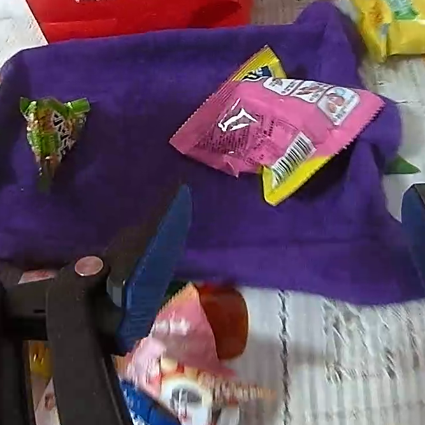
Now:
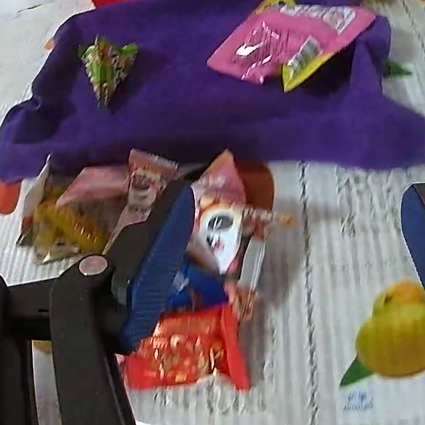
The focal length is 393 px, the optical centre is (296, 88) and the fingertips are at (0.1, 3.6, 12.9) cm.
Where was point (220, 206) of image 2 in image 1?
[185, 375]
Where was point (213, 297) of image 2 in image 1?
out of view
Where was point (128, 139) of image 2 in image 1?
[75, 233]
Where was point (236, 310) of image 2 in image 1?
out of view
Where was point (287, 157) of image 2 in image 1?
[265, 285]
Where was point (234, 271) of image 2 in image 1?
out of view
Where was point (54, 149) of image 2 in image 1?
out of view
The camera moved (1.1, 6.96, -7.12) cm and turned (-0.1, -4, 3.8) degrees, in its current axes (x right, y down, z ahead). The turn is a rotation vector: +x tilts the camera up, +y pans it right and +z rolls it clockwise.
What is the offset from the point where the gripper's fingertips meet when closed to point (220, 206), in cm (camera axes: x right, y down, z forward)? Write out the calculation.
Match in image 1: (185, 375)
Lens distortion: too large to triangulate
Depth by eye ~ 21.6 cm
Right of the camera ~ -4.4 cm
Down from the camera ~ 6.8 cm
Offset = (right, down, depth) - fingertips = (-4.4, 6.8, 21.6) - (0.1, 3.6, 12.9) = (-4.5, 3.2, 8.7) cm
Between the fingers? no
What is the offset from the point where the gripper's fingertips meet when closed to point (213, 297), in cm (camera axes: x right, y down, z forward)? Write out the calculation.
Match in image 1: out of view, so can't triangulate
Depth by eye ~ 21.6 cm
Right of the camera ~ -5.2 cm
Down from the camera ~ 13.0 cm
Offset = (right, down, depth) - fingertips = (-5.2, 13.0, 21.6) - (0.1, 3.6, 12.9) = (-5.3, 9.4, 8.7) cm
Between the fingers? no
